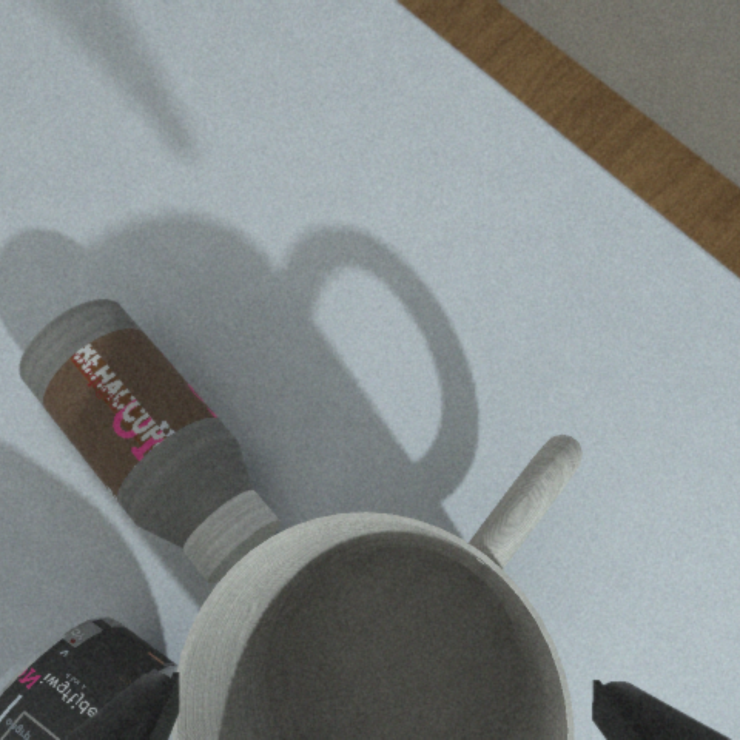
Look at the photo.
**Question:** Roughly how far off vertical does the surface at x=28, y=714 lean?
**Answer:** 56 degrees

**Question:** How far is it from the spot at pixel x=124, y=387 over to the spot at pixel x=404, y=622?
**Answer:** 4.7 inches

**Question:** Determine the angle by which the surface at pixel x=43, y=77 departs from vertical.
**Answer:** 90 degrees

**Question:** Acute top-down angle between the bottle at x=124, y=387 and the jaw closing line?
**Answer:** 47 degrees

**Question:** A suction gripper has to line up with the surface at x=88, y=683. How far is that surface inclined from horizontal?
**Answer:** 54 degrees

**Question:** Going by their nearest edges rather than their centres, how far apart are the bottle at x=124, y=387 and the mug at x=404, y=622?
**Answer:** 0.7 inches

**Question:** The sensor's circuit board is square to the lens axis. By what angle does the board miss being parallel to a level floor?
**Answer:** 15 degrees

